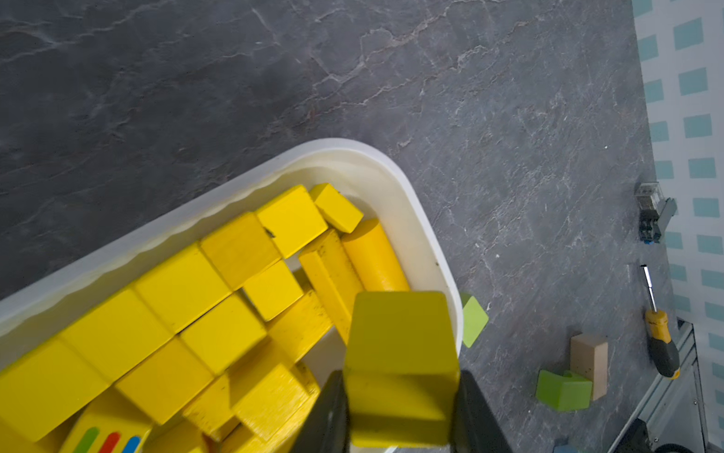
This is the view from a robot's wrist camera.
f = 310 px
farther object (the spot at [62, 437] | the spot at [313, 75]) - the spot at [313, 75]
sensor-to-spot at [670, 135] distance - 41.9 cm
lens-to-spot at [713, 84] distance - 35.8 cm
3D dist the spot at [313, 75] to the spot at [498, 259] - 22.3 cm
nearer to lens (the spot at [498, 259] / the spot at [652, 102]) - the spot at [498, 259]
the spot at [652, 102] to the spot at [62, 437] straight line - 69.2 cm
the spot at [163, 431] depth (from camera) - 18.8 cm
